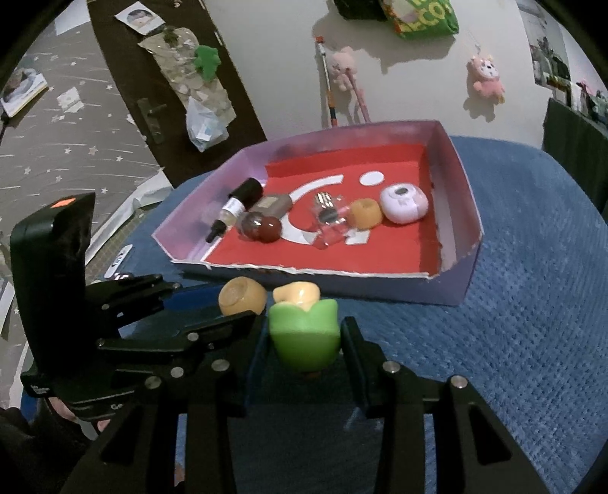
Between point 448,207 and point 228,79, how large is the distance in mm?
1511

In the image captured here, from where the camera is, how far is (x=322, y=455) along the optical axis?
4.13 inches

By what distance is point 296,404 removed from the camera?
0.134 m

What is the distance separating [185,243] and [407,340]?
279mm

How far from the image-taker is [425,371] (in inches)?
4.74

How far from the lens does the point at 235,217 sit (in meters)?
0.312

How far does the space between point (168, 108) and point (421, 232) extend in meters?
1.215

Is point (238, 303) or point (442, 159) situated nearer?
point (238, 303)

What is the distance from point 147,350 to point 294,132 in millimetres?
1576

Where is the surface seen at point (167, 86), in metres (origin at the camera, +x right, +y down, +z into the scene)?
(-0.676, -0.874, 0.738)

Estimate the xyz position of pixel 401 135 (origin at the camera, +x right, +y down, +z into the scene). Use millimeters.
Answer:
(127, -167, 252)

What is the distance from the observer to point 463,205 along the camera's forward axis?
137 millimetres

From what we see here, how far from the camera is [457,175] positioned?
0.150m

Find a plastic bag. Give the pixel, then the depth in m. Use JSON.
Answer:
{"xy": [205, 125], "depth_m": 0.915}

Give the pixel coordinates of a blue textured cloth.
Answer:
[532, 288]

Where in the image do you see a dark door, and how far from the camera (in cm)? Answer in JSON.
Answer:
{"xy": [171, 113], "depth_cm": 81.8}

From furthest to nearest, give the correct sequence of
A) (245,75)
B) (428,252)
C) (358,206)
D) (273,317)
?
1. (245,75)
2. (358,206)
3. (428,252)
4. (273,317)

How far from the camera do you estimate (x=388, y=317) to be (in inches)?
6.14

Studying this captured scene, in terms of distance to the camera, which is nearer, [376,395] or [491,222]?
[376,395]

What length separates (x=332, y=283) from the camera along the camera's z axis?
0.535ft
